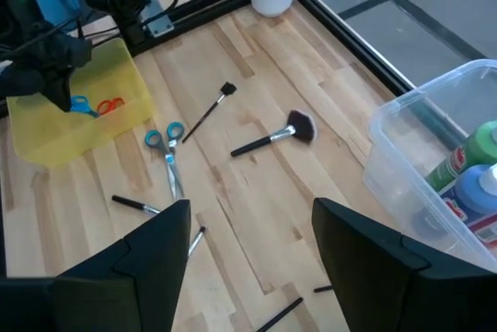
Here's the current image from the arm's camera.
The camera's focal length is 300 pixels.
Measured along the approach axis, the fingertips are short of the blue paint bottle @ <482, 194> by 17.0 centimeters.
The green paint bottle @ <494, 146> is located 34.5 centimeters from the end effector's fingertips.
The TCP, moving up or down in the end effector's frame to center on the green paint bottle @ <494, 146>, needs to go 3.7 centimeters down.
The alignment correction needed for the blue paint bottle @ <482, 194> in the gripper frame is 24.0 centimeters to the right and 7.5 centimeters down.
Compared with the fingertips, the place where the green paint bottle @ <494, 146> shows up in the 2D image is higher.
